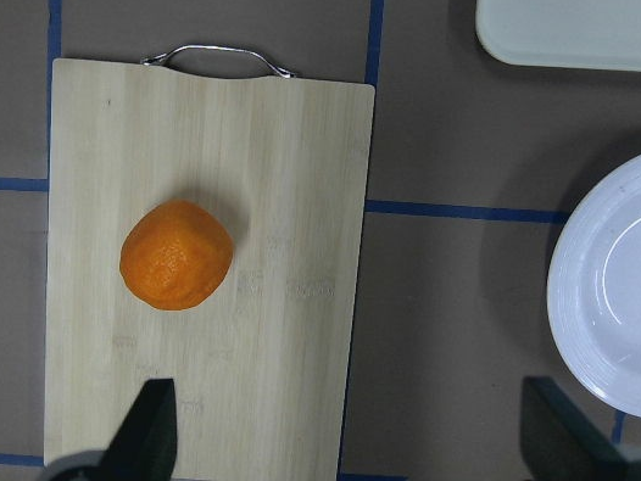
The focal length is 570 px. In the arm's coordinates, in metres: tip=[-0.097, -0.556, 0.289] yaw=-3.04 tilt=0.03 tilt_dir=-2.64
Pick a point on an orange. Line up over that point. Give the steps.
Orange: pixel (178, 250)
Going straight down, the gripper lands at: (308, 226)
Gap right in the picture ≈ -0.089 m
Gap up in the picture ≈ -0.003 m
Picture right, in the arm's axes = (cos(yaw), sin(yaw)) = (cos(-3.04), sin(-3.04)) = (-0.995, -0.101)
Picture up, in the arm's axes = (-sin(yaw), cos(yaw)) = (0.101, -0.995)
Move = gap right × picture right + gap up × picture up = -0.089 × (-0.995, -0.101) + (-0.003) × (0.101, -0.995) = (0.088, 0.012) m
New position = tip + move = (-0.097, -0.556) + (0.088, 0.012) = (-0.009, -0.544) m
Distance to move = √(0.088² + 0.012²) = 0.089 m
Lined up before the move (within 0.02 m)? 0.089 ≥ 0.02, so no
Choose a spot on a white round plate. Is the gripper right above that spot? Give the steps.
White round plate: pixel (617, 277)
Going straight down, the gripper lands at: (308, 226)
Gap right in the picture ≈ 0.249 m
Gap up in the picture ≈ -0.048 m
Picture right, in the arm's axes = (cos(yaw), sin(yaw)) = (cos(-3.04), sin(-3.04)) = (-0.995, -0.101)
Picture up, in the arm's axes = (-sin(yaw), cos(yaw)) = (0.101, -0.995)
Move = gap right × picture right + gap up × picture up = 0.249 × (-0.995, -0.101) + (-0.048) × (0.101, -0.995) = (-0.253, 0.023) m
New position = tip + move = (-0.097, -0.556) + (-0.253, 0.023) = (-0.350, -0.533) m
Distance to move = √((-0.253)² + 0.023²) = 0.254 m
Lined up (within 0.02 m)? 0.254 ≥ 0.02, so no
